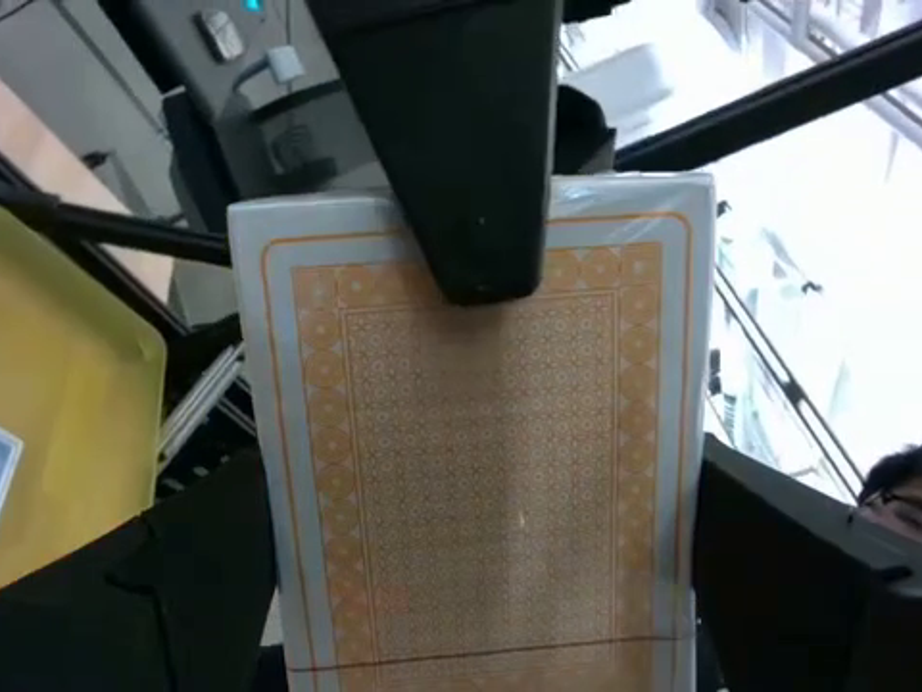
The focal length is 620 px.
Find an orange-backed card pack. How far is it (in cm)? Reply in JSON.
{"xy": [479, 431], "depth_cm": 8.8}
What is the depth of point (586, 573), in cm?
9.3
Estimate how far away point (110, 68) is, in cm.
227.1
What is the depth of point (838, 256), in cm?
326.2
